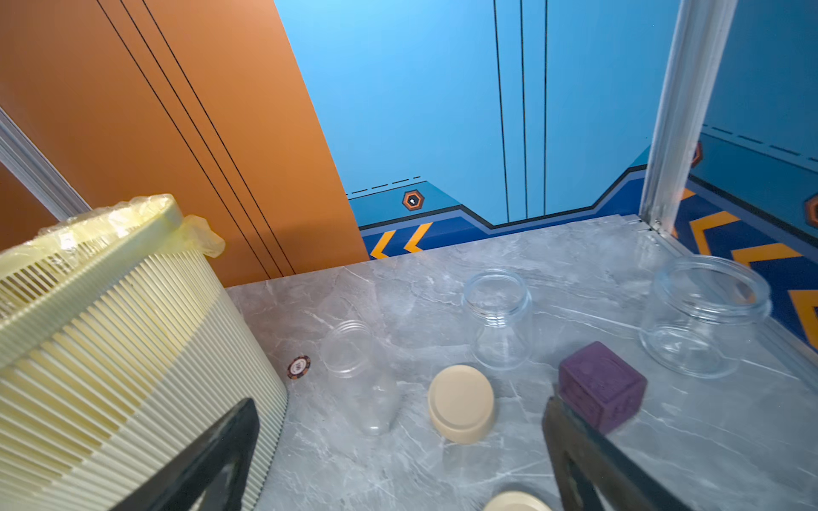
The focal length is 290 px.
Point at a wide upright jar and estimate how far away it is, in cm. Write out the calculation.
Position in the image: (704, 319)
Edge pixels: (689, 375), (722, 258)
Span in the image = sqrt((722 - 689)^2 + (375 - 258)^2) = 122 px
Actual span ≈ 12.6 cm
Depth = focal length * actual span / span in the image = 290 * 12.6 / 122 = 30.0 cm
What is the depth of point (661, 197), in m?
0.52
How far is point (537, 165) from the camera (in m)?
0.55
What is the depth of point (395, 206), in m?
0.62
